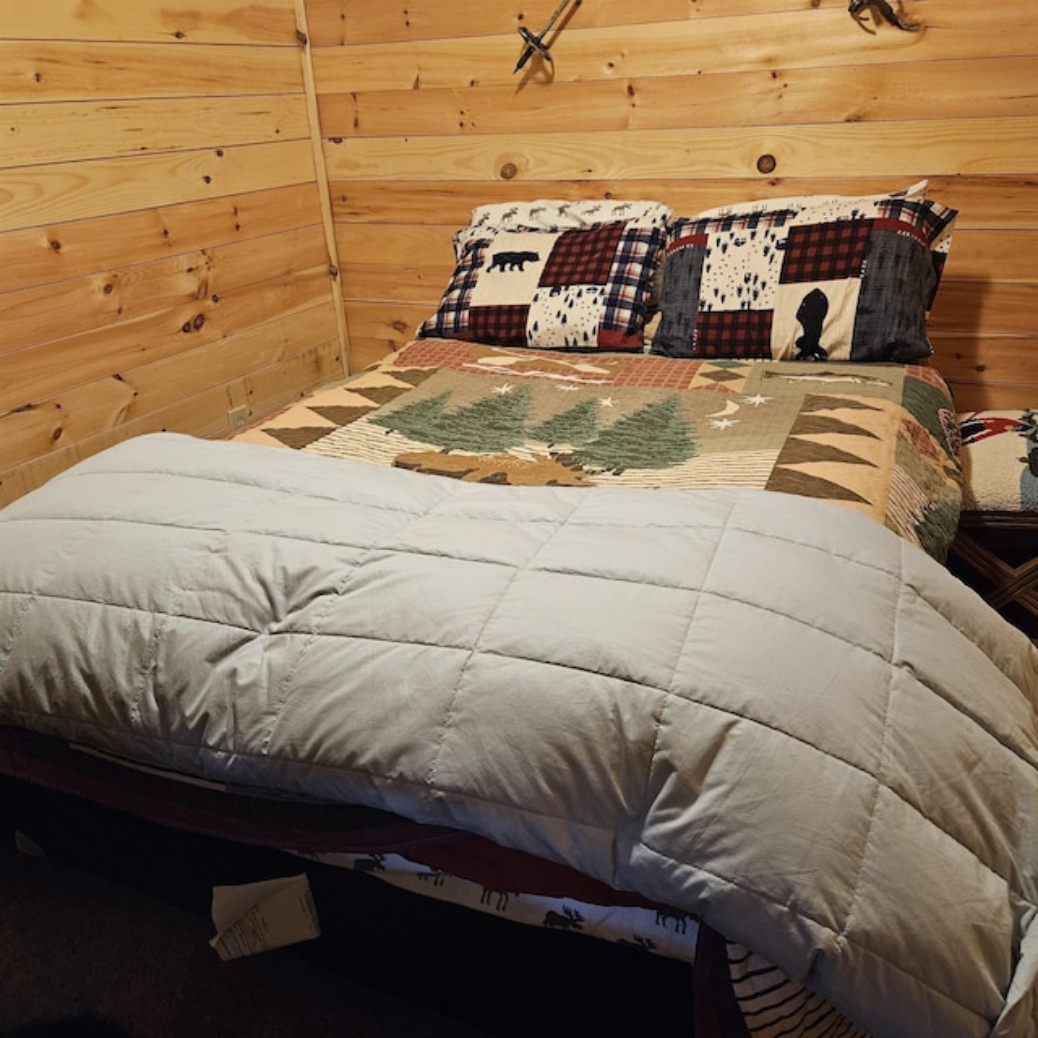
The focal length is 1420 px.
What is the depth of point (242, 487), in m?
2.42
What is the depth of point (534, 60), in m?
3.84
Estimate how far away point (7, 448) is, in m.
3.26
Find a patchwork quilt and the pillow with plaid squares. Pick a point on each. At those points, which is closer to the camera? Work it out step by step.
Patchwork quilt: pixel (651, 427), depth: about 292.5 cm
Pillow with plaid squares: pixel (805, 281), depth: about 333.2 cm
Comparison: 292.5 < 333.2
Closer: patchwork quilt
